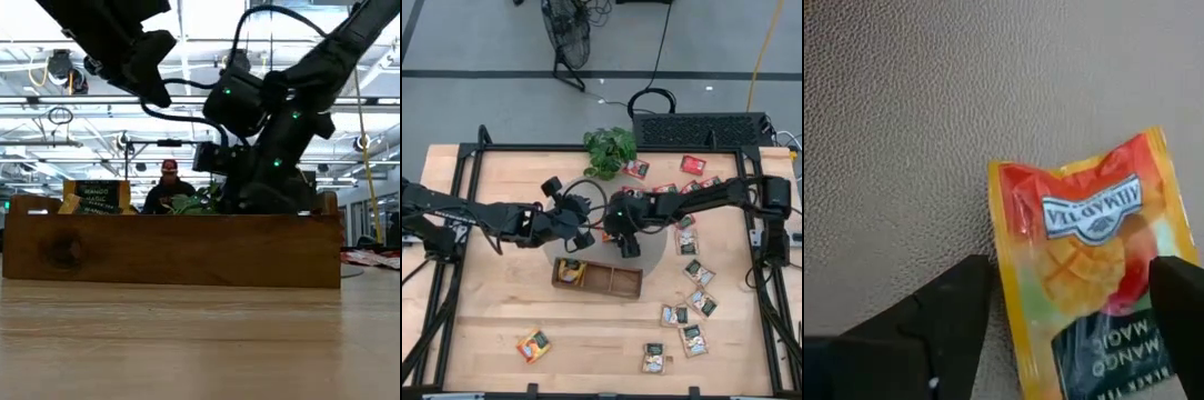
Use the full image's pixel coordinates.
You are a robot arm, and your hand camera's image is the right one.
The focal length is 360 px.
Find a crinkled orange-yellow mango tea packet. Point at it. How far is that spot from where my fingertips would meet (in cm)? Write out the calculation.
Where the fingertips would meet: at (1070, 263), depth: about 10.9 cm
Crinkled orange-yellow mango tea packet: at (1090, 258), depth: about 10.1 cm
Ahead = object depth - fingertip depth = 10.1 - 10.9 = -0.8 cm
Right of the fingertips: about 0.5 cm
Down from the fingertips: about -0.3 cm
Distance = sqrt(ahead^2 + right^2 + down^2) = sqrt((-0.8)^2 + 0.5^2 + (-0.3)^2) = 1.0 cm
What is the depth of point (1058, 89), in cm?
11.5
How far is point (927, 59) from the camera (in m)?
0.11
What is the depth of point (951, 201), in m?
0.10
